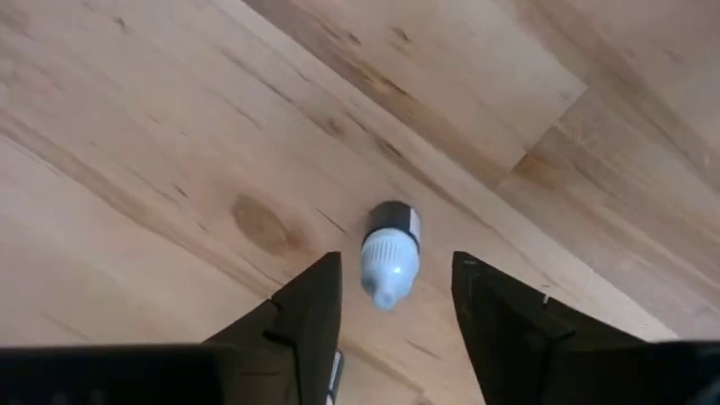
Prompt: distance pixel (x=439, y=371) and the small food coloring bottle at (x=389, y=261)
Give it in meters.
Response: 0.086

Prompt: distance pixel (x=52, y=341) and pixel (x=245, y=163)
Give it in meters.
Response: 0.150

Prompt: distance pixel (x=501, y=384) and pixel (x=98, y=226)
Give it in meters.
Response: 0.167

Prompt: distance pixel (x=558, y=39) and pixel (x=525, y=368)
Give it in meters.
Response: 0.095

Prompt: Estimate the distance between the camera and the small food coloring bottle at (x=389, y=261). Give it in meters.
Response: 0.100

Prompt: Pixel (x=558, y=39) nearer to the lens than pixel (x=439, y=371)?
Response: yes

